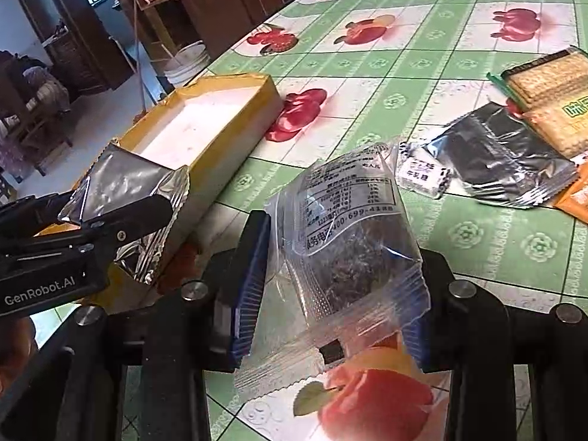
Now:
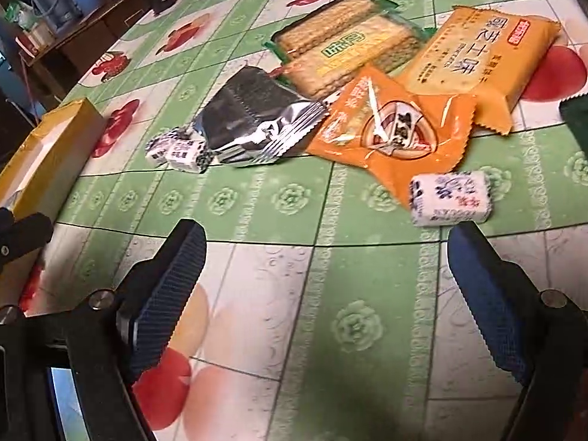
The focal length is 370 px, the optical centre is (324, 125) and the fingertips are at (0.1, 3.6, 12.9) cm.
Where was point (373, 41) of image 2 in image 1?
out of view
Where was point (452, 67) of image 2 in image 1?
out of view
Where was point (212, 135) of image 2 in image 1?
[466, 168]
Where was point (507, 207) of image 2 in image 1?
out of view
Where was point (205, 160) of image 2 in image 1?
[443, 187]
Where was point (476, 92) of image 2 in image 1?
out of view
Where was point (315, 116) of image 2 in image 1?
[570, 176]
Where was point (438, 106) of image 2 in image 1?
out of view
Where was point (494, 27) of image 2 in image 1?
out of view
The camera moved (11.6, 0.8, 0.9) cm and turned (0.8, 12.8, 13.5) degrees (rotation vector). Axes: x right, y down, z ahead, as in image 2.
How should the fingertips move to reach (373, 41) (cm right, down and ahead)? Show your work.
In image 1: out of view, so can't triangulate
Estimated depth ~ 24.5 cm
Right of the camera = (x - centre x) * depth / focal length = (373 - 324) * 24.5 / 370 = 3.2 cm
Down from the camera = (y - centre y) * depth / focal length = (41 - 125) * 24.5 / 370 = -5.6 cm
Offset = (right, down, depth) - fingertips = (3.2, -5.6, 24.5) - (0.1, 3.6, 12.9) = (3.1, -9.2, 11.6) cm
Would closing now pinch that exact spot? no
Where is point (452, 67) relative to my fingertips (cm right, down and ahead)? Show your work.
In image 1: out of view, so can't triangulate
Estimated depth ~ 19.7 cm
Right of the camera ~ 7.2 cm
Down from the camera ~ -3.2 cm
Offset = (right, down, depth) - fingertips = (7.2, -3.2, 19.7) - (0.1, 3.6, 12.9) = (7.1, -6.8, 6.8) cm
Would closing now pinch that exact spot? no
